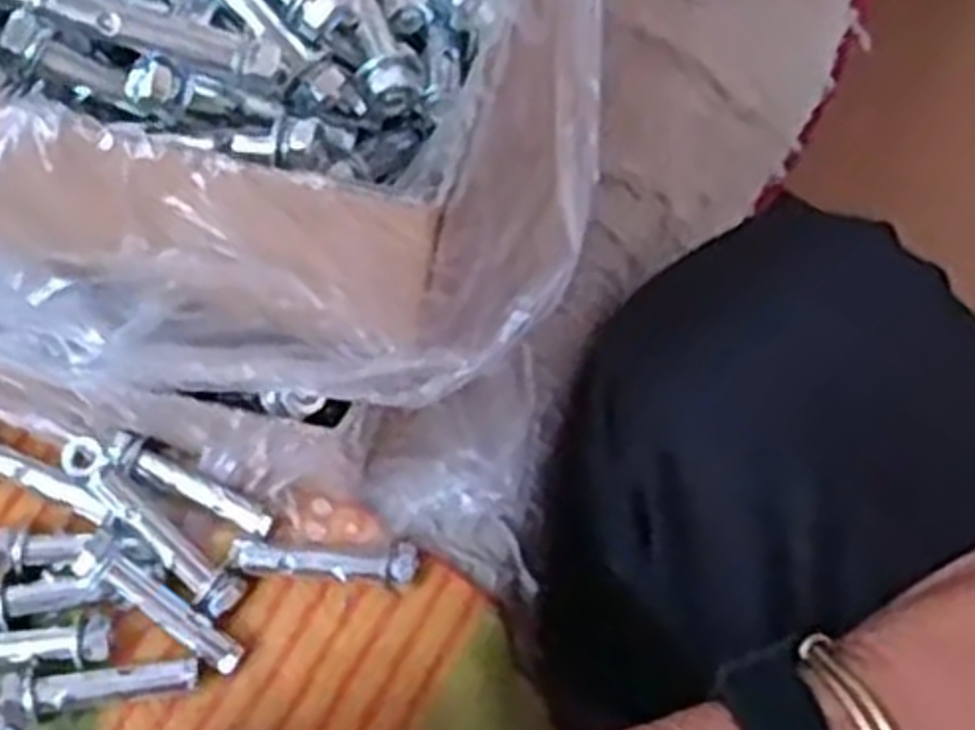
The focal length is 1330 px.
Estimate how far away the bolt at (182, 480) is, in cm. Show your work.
Opposite edges: (112, 444), (273, 527)
Real span ≈ 5.6 cm
Apparent span = √((273 − 112)² + (527 − 444)²) = 181 px
Depth = focal length × real span ÷ apparent span = 1330 × 5.6 ÷ 181 = 41.1 cm
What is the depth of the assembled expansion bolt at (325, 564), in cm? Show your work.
Opposite edges: (228, 561), (423, 567)
Real span ≈ 5.9 cm
Apparent span = √((423 − 228)² + (567 − 561)²) = 195 px
Depth = focal length × real span ÷ apparent span = 1330 × 5.9 ÷ 195 = 40.2 cm
